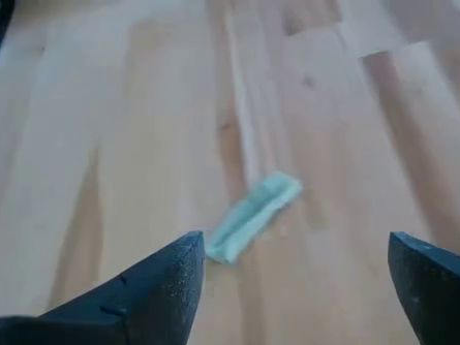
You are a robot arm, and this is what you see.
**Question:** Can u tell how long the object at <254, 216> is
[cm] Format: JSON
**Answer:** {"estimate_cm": 6.6}

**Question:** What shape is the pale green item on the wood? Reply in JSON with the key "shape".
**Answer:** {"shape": "elongated, roughly rectangular"}

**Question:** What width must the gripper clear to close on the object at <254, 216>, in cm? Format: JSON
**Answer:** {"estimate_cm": 2.3}

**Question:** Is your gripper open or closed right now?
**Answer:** It's open

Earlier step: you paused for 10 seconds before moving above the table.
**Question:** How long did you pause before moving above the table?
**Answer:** 10 seconds

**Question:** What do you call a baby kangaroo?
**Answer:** A joey

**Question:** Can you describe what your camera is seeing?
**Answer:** A small, narrow pale green object lies on a light wooden surface, with parts of a dark gripper visible along the bottom of the view.

